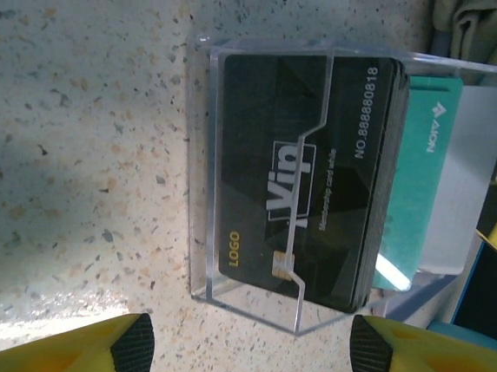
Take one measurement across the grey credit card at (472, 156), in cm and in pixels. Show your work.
Physical size ≈ 8.6 cm
Endpoints: (443, 273), (490, 87)
Size in pixels = √((490 − 443)² + (273 − 87)²) = 192 px
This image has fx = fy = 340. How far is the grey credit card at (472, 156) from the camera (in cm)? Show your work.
Depth = focal length × physical size ÷ size in pixels = 340 × 8.6 ÷ 192 = 15.2 cm
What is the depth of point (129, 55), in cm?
10.3
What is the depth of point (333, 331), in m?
0.256
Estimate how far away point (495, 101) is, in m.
0.142
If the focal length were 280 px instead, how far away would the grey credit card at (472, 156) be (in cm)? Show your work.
Depth = focal length × physical size ÷ size in pixels = 280 × 8.6 ÷ 192 = 12.5 cm
